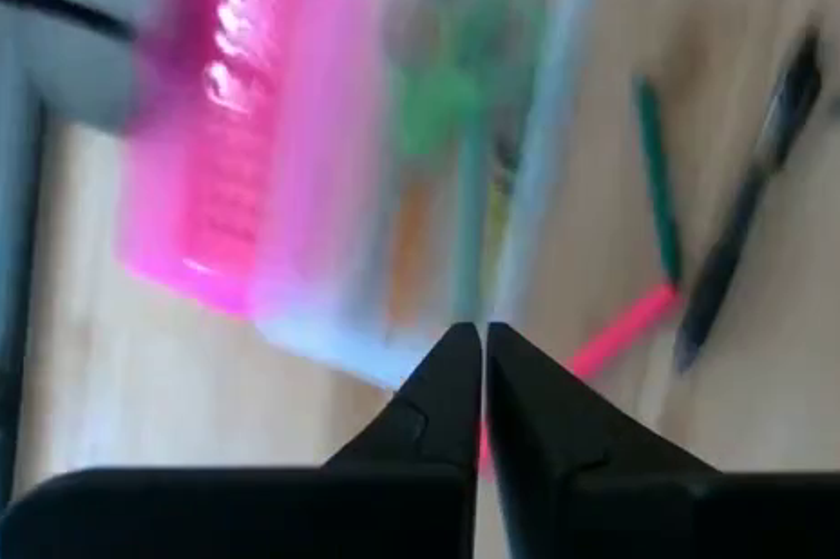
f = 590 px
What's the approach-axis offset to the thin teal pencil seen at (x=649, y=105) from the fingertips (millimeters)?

159

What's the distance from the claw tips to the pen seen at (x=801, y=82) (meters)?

0.190

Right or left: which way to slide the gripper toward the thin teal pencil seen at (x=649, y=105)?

right

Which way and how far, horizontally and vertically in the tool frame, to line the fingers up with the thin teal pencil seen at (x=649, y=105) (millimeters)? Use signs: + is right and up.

[81, 30]

